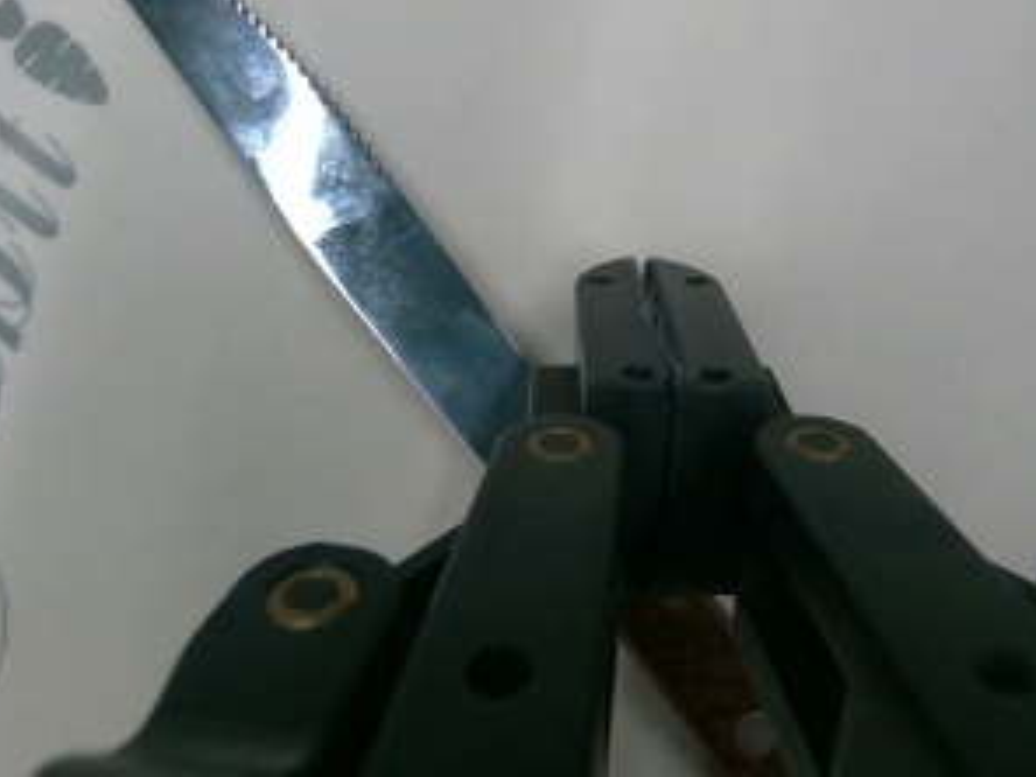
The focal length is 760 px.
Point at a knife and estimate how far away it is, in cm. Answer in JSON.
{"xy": [320, 183], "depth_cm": 10.6}
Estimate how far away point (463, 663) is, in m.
0.051
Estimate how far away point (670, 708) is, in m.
0.095
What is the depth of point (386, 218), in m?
0.106
